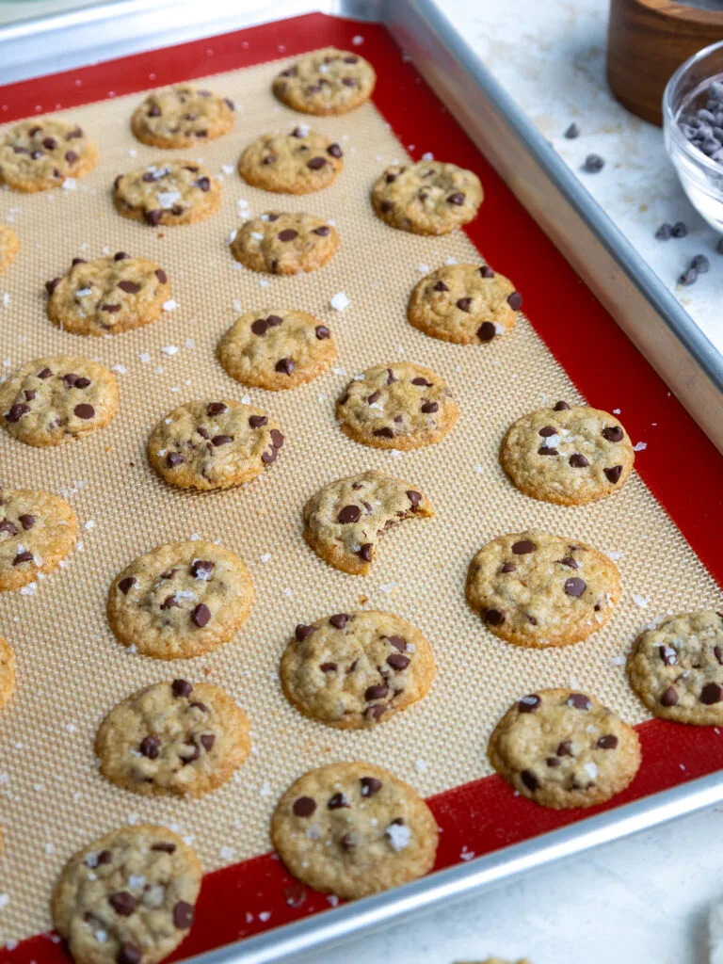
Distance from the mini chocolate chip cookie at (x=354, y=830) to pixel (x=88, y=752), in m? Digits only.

0.081

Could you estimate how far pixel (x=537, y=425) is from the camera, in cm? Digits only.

52.0

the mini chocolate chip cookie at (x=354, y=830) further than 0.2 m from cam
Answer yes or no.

Yes.

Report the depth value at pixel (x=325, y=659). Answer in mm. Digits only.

467

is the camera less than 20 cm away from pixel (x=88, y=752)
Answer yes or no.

No.

